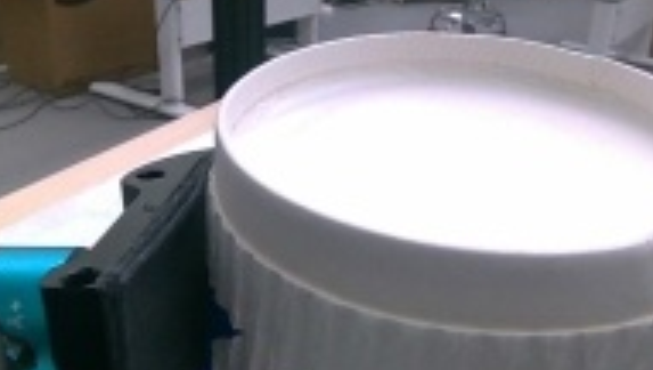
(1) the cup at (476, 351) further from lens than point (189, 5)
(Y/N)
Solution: N
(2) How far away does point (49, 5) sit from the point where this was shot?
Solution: roughly 242.8cm
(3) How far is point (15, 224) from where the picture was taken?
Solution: roughly 52.5cm
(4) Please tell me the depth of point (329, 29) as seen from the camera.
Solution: roughly 357.8cm
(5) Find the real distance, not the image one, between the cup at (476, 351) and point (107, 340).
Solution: roughly 3.6cm
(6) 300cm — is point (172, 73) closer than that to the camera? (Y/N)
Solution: Y
